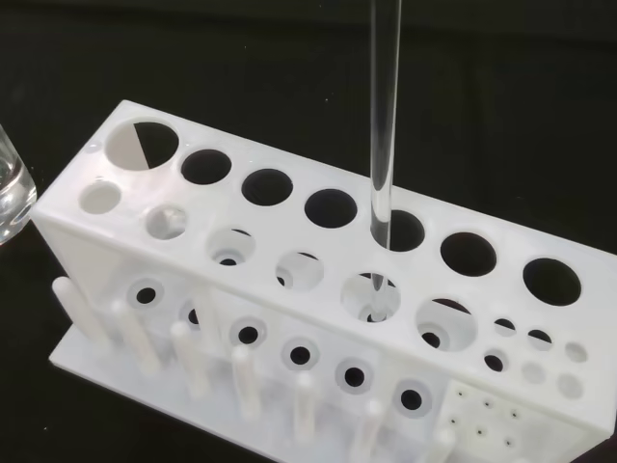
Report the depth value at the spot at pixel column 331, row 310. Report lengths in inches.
8.3in

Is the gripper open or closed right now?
Can't tell, no gripper is visible

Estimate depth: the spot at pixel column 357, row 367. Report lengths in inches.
11.4in

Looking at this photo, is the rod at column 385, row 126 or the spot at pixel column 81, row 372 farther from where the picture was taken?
the spot at pixel column 81, row 372

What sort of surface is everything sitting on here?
Everything is on a dark, nearly black surface.

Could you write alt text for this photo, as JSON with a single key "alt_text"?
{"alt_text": "A white rack with rows of round holes and upright pegs, with a clear glass tube or rod standing in one of the holes, against a dark background."}

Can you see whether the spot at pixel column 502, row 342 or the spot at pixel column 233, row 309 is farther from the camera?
the spot at pixel column 233, row 309

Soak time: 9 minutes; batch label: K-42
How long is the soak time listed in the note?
The soak time is 9 minutes.

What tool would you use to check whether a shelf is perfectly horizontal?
A spirit level

